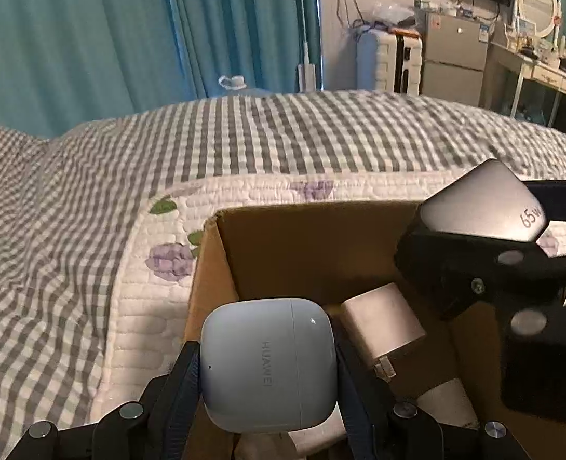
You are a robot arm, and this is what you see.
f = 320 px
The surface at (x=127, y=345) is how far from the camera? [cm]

Depth: 22.0 cm.

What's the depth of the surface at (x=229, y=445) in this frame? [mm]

It's 150 mm away.

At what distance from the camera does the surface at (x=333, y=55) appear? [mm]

Approximately 1829 mm.

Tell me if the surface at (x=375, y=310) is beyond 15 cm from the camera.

Yes

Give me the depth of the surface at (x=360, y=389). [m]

Close to 0.078 m.

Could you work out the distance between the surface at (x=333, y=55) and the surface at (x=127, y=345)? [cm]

approx 207.0 cm

